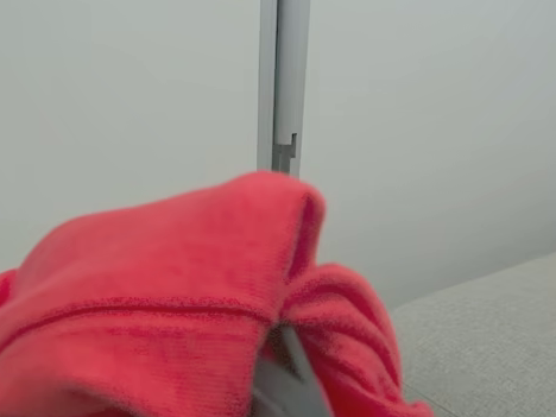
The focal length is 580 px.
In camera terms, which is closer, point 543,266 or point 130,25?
point 130,25

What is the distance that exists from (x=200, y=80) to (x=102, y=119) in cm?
13.2

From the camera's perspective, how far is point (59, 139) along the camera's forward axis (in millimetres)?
612

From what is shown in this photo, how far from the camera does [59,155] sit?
0.62 m

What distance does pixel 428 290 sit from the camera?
1.12 metres

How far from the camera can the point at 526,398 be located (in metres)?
0.49

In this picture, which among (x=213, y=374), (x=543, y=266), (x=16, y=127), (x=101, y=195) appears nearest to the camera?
(x=213, y=374)

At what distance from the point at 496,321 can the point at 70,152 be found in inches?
19.07

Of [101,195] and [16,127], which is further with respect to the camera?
[101,195]

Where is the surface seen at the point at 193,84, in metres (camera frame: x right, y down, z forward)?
(-0.101, -0.147, 0.698)

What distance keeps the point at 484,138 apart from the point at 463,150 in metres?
0.06

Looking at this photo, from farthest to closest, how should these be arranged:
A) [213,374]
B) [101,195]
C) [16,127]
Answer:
[101,195]
[16,127]
[213,374]

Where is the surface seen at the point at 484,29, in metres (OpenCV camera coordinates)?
(0.341, -0.297, 0.999)

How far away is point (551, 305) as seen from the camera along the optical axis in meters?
0.63

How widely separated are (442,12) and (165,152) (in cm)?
50.7

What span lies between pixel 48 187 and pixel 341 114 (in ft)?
1.42

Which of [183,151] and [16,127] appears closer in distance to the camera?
[16,127]

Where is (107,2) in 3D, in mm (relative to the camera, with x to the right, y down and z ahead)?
(-178, -215, 609)

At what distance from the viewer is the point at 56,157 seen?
61.3 cm

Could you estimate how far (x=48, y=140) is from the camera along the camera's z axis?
60.4 centimetres

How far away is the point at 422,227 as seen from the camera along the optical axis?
3.462 ft

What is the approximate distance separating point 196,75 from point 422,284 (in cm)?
62.7

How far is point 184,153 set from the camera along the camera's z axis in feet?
2.34
